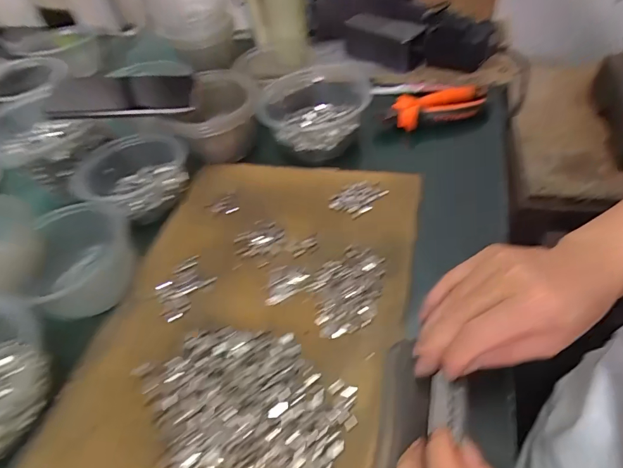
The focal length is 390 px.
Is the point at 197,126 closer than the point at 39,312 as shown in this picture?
No

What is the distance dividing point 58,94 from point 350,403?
19.38 inches

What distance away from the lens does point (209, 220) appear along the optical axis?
42.2 centimetres

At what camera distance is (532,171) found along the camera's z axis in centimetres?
44.5

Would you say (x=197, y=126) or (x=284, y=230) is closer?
(x=284, y=230)

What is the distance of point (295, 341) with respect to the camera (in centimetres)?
31.7

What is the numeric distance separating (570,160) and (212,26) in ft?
1.71

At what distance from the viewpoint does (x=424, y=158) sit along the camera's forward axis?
0.52m

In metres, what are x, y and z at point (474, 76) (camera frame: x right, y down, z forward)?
(0.232, -0.222, 0.545)

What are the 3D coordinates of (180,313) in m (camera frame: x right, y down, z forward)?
(-0.117, 0.073, 0.351)

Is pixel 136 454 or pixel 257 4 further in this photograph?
pixel 257 4

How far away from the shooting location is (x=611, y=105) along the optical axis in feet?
1.60

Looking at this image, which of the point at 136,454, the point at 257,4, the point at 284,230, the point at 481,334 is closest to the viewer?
the point at 481,334

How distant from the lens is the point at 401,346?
0.30m

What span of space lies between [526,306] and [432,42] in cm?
44.1

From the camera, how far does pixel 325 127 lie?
51.8 cm

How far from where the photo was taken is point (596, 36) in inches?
27.04

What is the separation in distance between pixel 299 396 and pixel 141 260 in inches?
8.80

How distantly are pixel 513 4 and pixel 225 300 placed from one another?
653mm

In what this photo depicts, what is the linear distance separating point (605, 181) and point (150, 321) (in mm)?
501

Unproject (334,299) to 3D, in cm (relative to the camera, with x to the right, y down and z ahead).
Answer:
(2.1, 5.8, 33.5)

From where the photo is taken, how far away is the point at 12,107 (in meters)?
0.55

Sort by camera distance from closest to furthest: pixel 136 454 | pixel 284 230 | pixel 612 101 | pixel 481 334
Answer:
pixel 481 334, pixel 136 454, pixel 284 230, pixel 612 101
